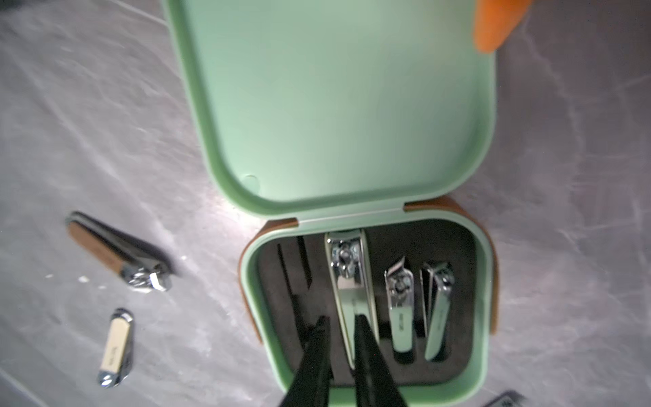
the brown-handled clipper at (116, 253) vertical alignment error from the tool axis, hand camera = 0.011 m up
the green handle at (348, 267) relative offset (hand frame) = 0.007 m right; 0.016 m up; 0.018 m forward
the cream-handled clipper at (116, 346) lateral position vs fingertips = 0.139 m left
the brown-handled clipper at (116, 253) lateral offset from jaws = 0.113 m left
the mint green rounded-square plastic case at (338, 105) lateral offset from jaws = 0.003 m right
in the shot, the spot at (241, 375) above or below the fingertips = Below
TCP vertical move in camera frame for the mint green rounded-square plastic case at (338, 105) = Up
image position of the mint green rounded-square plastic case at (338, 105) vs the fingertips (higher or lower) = Higher
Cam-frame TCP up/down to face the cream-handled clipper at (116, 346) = Down
